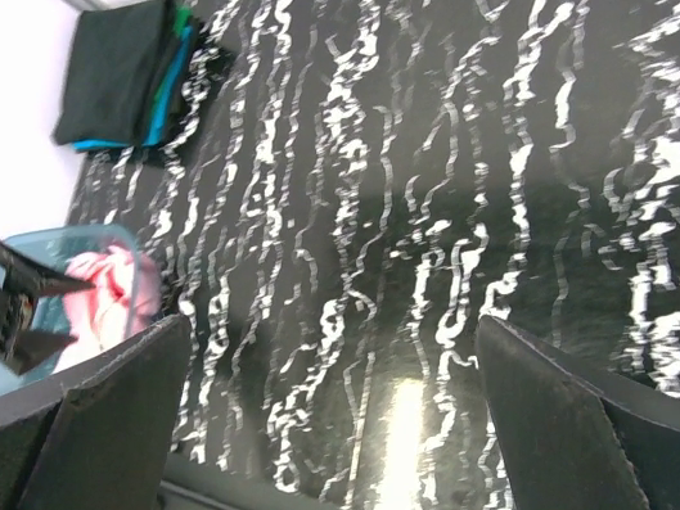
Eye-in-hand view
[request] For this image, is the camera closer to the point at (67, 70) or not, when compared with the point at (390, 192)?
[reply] No
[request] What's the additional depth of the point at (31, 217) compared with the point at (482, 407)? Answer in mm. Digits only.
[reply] 387
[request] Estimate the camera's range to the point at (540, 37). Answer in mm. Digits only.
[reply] 516
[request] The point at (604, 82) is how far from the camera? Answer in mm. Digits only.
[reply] 473
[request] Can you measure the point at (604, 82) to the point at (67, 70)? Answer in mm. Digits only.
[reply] 829
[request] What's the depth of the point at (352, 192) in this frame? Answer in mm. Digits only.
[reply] 573
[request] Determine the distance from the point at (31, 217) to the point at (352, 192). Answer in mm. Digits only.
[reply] 592
